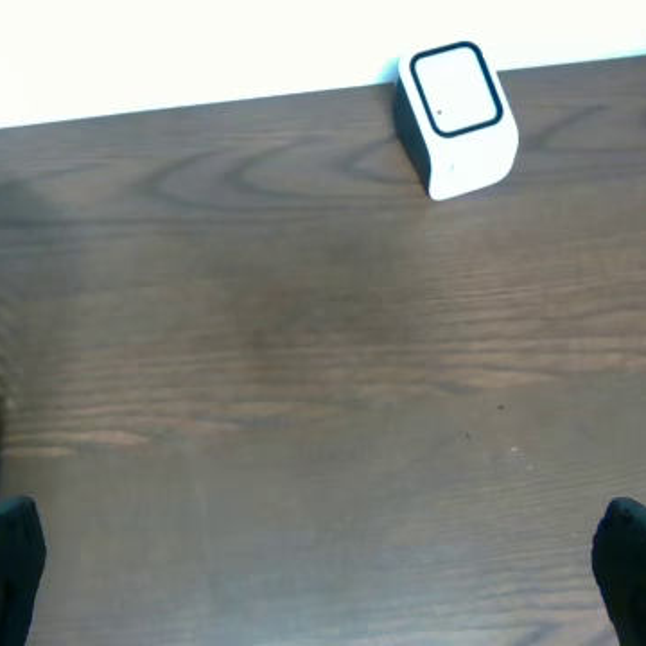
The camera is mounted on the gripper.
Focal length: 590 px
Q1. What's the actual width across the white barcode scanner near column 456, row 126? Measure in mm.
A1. 100 millimeters

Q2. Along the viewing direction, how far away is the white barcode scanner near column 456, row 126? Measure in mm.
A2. 524 millimeters

